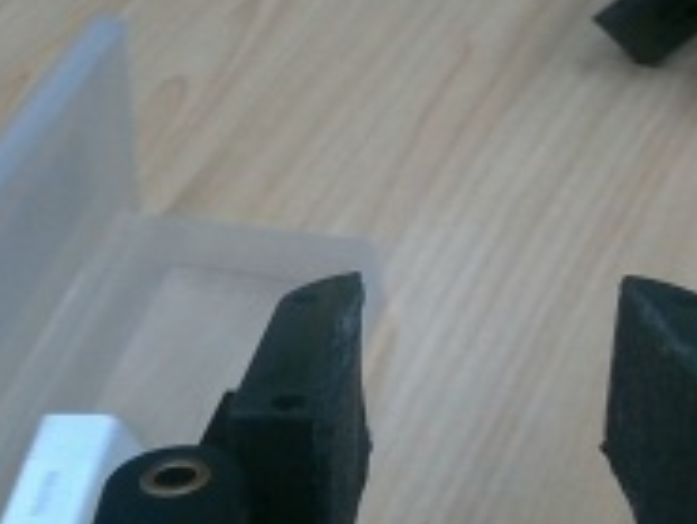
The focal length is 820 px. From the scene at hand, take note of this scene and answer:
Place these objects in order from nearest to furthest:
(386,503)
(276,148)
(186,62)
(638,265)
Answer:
(386,503) < (638,265) < (276,148) < (186,62)

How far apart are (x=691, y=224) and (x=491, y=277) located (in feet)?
0.187

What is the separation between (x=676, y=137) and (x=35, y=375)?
19.6cm

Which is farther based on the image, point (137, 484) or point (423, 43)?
point (423, 43)

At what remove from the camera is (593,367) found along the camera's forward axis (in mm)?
198

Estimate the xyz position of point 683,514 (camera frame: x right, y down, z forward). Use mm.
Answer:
(34, 25, 78)

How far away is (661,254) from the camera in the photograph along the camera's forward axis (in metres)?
0.216

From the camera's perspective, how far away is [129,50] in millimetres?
326

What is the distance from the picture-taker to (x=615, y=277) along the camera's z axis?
0.701 ft

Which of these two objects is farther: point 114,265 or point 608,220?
point 114,265

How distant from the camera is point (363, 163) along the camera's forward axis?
0.260 meters

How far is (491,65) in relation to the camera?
0.279m

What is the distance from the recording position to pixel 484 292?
0.220 m

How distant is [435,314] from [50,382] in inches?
4.20

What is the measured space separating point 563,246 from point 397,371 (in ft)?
0.192

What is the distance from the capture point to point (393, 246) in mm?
236

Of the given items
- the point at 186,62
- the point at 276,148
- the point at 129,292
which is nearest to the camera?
the point at 129,292

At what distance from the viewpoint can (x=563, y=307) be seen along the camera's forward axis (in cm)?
21.1

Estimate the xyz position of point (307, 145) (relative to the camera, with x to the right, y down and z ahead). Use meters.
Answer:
(-0.013, -0.037, 0.271)

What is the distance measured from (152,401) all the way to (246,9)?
0.174 m

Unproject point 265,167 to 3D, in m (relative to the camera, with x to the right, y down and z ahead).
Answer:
(-0.026, -0.030, 0.268)

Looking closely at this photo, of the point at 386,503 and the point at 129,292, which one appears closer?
the point at 386,503

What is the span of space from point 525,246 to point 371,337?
0.050 meters
